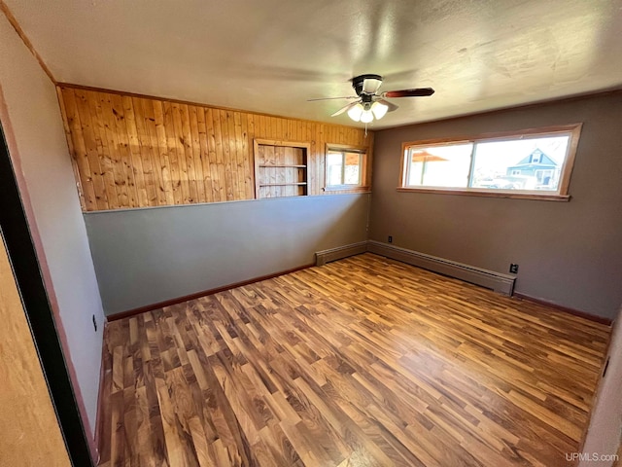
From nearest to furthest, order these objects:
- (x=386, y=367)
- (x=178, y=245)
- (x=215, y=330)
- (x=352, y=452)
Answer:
(x=352, y=452) < (x=386, y=367) < (x=215, y=330) < (x=178, y=245)

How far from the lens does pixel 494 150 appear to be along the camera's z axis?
3311 mm

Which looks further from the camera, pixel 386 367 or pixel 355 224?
pixel 355 224

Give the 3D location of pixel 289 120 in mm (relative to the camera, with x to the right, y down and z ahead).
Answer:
(-320, -1658, 3623)

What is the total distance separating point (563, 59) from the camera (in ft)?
5.65

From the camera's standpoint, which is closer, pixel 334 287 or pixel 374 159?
pixel 334 287

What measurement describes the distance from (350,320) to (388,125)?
332 cm

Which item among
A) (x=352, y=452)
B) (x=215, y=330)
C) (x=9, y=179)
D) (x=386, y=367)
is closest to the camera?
(x=9, y=179)

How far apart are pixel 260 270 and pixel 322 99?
246cm

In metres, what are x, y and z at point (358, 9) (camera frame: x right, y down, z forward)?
(0.23, -1.10, 1.22)

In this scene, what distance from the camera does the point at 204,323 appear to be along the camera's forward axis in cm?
268

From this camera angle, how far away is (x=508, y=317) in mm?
2773

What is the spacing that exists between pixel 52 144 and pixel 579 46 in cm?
352

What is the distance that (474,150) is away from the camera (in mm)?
3477

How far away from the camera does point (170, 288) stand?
3.04 meters

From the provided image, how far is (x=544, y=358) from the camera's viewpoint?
215 centimetres

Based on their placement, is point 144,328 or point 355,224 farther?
point 355,224

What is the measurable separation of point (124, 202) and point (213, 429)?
233cm

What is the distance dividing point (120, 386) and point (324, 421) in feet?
5.10

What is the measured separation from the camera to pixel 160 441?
1500 millimetres

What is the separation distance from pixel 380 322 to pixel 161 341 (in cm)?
222

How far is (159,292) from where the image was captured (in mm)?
2971

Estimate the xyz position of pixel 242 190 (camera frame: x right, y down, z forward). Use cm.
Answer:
(-94, -59, 339)
